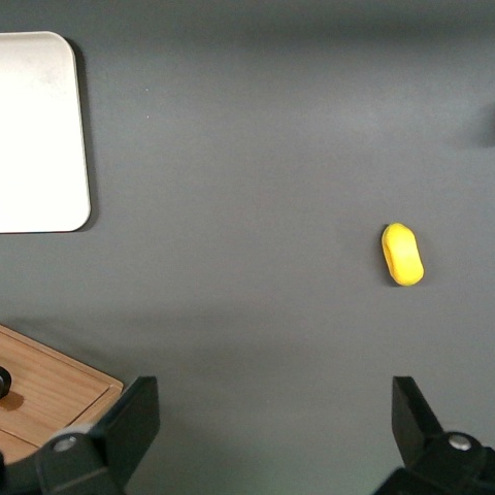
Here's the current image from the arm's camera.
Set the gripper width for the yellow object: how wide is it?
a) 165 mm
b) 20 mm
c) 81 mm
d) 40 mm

d

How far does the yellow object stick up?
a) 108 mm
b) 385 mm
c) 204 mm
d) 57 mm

d

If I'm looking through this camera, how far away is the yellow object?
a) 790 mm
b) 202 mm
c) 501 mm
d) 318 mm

c

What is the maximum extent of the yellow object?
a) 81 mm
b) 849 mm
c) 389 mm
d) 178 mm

a

